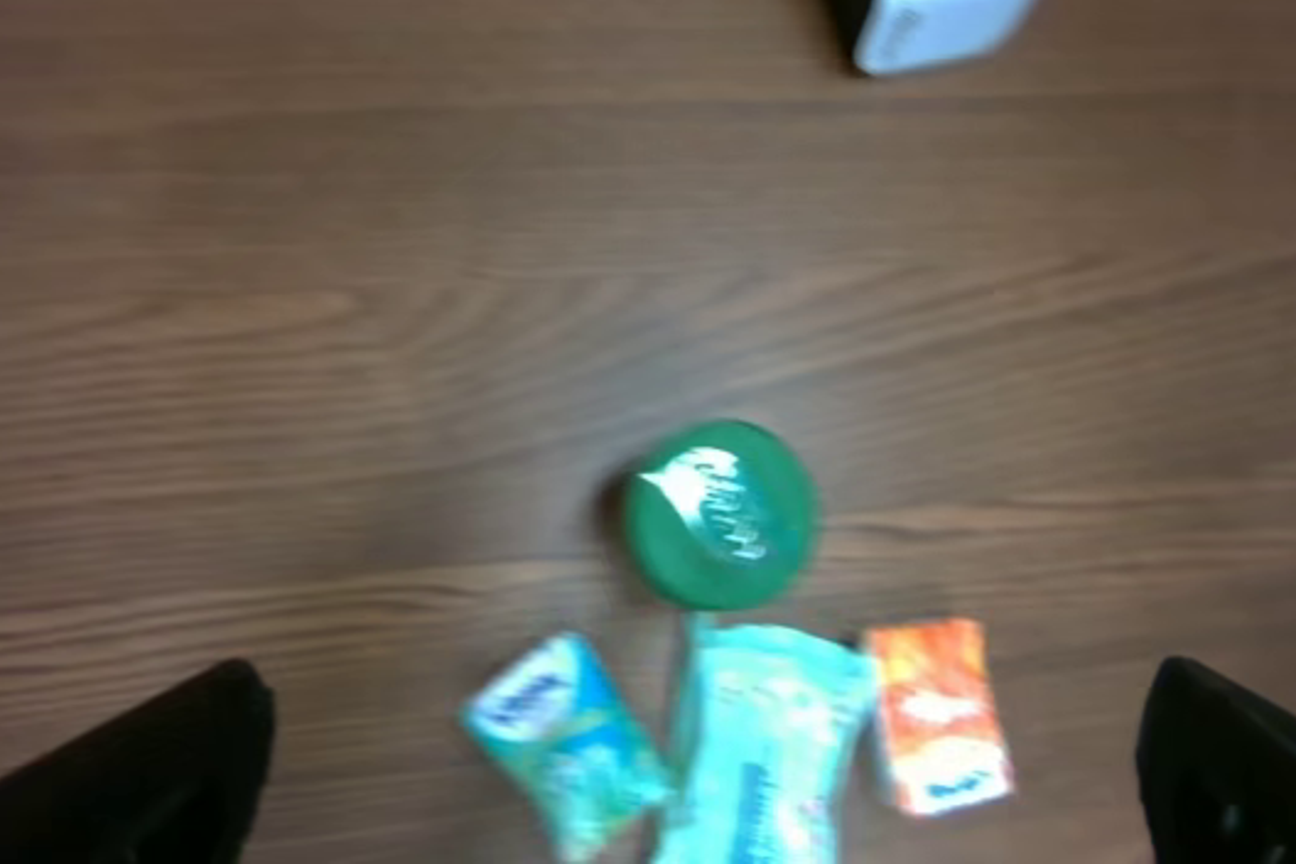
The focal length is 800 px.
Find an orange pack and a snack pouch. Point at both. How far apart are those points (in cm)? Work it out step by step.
Orange pack: pixel (943, 749), depth: about 32.5 cm
Snack pouch: pixel (551, 725), depth: about 29.7 cm
Offset across the image: about 15.7 cm
Depth offset = 32.5 - 29.7 = 2.8 cm
Distance = sqrt(offset across the image^2 + depth offset^2) = sqrt(15.7^2 + 2.8^2) = 15.9 cm
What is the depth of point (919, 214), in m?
0.400
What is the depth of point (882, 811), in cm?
34.4
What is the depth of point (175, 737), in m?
0.077
